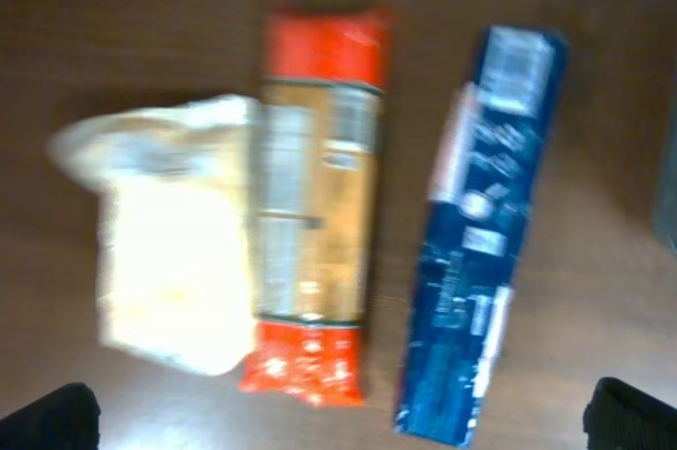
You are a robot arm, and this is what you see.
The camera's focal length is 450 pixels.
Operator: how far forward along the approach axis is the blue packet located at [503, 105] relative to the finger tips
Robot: 22.0 centimeters
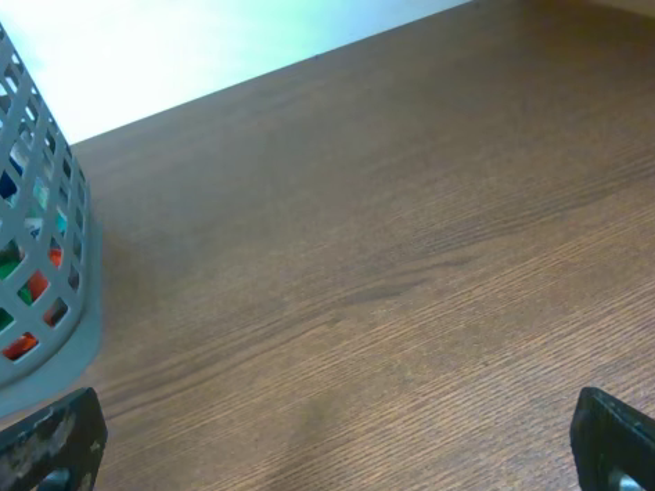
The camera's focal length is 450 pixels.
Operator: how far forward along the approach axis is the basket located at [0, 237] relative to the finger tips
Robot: 13.2 centimeters
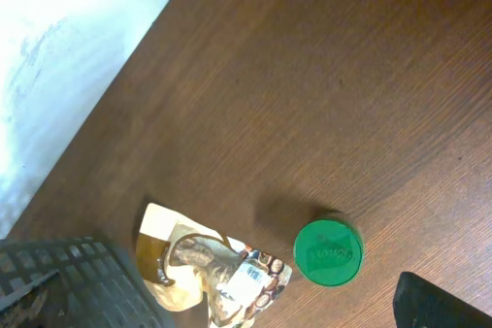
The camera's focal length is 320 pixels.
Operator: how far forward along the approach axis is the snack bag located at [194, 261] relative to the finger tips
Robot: 26.0 centimeters
